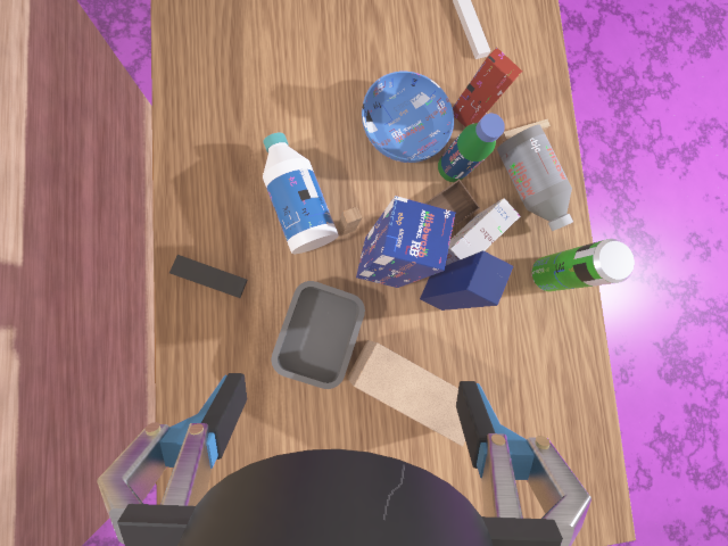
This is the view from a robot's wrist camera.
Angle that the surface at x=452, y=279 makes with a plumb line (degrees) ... 0 degrees
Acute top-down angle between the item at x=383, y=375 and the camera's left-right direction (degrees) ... 29 degrees
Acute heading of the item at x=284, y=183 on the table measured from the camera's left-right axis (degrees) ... 68 degrees
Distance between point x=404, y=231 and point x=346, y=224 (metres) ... 0.140 metres
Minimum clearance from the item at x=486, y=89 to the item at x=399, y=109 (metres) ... 0.012 metres
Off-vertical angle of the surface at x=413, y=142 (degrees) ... 90 degrees
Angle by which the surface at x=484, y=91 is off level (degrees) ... 90 degrees
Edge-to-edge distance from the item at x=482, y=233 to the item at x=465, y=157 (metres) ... 0.056 metres
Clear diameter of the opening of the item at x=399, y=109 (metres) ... 0.128 metres
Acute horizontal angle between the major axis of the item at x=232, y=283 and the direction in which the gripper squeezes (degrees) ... 18 degrees
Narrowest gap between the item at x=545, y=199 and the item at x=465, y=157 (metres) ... 0.041 metres
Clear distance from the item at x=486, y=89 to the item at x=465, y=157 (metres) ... 0.043 metres
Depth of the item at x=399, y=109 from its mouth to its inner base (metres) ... 0.031 metres
